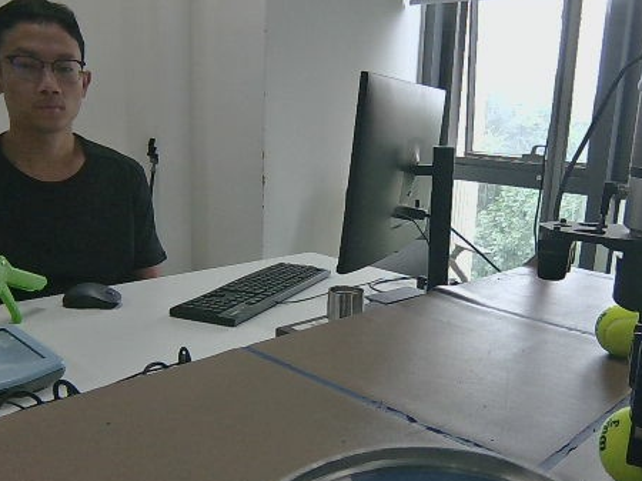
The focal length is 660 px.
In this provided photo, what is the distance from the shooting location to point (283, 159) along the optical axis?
8.358 ft

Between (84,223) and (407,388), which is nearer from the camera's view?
(407,388)

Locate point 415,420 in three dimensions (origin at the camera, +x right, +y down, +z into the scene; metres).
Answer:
(0.092, 0.175, 0.631)

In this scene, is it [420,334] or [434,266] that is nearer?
[420,334]

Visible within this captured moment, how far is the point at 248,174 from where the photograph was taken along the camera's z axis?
2531mm

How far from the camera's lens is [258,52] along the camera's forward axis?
7.963ft

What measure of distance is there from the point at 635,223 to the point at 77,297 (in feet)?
3.602

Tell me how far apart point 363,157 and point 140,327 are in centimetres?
49.9

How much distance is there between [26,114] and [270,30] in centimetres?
125.3

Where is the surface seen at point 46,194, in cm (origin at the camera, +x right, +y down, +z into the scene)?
(-55.7, -9.1, 140.9)

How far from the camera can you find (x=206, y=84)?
2614mm

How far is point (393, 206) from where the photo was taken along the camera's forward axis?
122.2 centimetres

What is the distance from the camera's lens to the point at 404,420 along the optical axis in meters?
0.630

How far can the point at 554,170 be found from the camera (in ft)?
4.307

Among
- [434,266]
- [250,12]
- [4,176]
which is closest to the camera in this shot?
[434,266]

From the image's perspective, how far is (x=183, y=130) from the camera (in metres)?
2.704

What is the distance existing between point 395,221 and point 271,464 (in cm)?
76.4

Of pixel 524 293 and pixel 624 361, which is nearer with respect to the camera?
pixel 624 361

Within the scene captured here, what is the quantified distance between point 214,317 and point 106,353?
0.725 ft

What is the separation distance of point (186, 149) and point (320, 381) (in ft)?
7.023

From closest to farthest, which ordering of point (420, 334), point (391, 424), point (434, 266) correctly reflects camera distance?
point (391, 424) < point (420, 334) < point (434, 266)

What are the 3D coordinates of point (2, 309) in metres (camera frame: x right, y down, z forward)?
(-0.585, 0.128, 1.267)

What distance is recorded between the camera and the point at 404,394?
692mm
